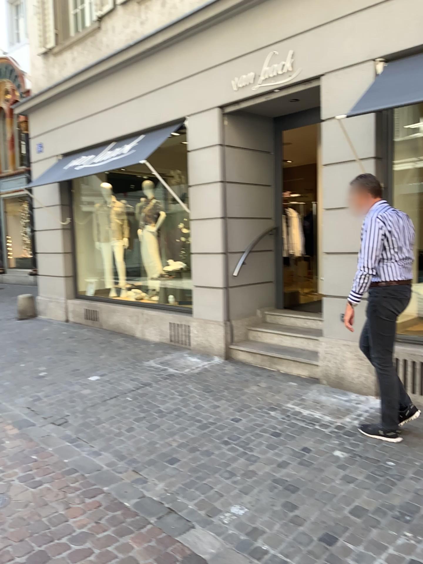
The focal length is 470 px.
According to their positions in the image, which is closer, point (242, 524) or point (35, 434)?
point (242, 524)

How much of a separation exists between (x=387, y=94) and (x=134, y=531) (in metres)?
3.21

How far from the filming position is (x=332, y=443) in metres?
3.33

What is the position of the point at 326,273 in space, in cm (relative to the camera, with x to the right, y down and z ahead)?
(108, -7, 447)

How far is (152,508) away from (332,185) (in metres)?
3.08

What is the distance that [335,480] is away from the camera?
113 inches

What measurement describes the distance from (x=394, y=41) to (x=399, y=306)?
221 cm

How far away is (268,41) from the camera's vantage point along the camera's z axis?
4.72m

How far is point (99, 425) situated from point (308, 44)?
385cm

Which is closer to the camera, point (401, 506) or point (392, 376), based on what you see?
point (401, 506)

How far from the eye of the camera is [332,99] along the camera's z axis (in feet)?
13.9

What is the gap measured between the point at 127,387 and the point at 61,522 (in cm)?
210

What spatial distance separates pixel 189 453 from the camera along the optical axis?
3.26 meters

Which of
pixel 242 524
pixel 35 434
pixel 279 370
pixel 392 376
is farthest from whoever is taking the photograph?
pixel 279 370

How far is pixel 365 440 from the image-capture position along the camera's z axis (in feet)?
11.0

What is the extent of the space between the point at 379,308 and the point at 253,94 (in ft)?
9.37

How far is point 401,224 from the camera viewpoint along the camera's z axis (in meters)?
3.20

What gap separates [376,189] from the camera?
10.6 feet

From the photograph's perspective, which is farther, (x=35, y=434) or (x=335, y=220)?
(x=335, y=220)

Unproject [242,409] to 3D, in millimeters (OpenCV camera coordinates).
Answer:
(253, 1092, 3975)

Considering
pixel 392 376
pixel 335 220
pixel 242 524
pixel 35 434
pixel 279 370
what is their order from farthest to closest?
pixel 279 370 > pixel 335 220 > pixel 35 434 > pixel 392 376 > pixel 242 524

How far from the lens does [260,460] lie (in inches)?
123

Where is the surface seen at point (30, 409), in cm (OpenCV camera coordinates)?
(-158, 113, 411)
